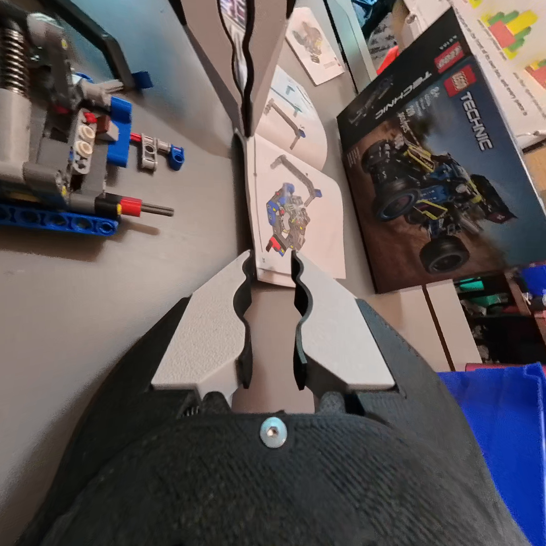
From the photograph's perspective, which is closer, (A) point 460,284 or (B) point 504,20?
(B) point 504,20

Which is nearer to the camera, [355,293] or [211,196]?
[211,196]

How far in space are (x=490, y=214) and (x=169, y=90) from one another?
0.273 meters

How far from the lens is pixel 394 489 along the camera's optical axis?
0.138ft

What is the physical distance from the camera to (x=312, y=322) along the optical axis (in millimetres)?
82

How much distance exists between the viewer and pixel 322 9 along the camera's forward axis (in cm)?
41.9

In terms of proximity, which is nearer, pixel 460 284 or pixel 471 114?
pixel 471 114

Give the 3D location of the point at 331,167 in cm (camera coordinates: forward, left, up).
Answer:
(28.7, -7.4, 13.2)

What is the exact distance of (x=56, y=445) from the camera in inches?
3.52

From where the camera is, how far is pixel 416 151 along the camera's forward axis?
0.236m

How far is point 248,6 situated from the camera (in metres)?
0.129

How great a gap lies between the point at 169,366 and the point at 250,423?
0.031m

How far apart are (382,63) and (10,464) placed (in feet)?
10.934

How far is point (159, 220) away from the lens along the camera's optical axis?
0.138m

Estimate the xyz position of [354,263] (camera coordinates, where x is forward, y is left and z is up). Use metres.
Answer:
(0.260, -0.092, 0.010)

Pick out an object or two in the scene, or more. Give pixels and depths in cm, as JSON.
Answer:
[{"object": "blue connector", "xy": [177, 159], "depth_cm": 15.1}, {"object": "folded leaflet", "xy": [316, 47], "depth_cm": 34.5}, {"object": "blue bin", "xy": [502, 443], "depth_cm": 15.4}]

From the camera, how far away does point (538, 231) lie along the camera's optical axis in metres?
0.172

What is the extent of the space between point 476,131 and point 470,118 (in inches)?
0.55
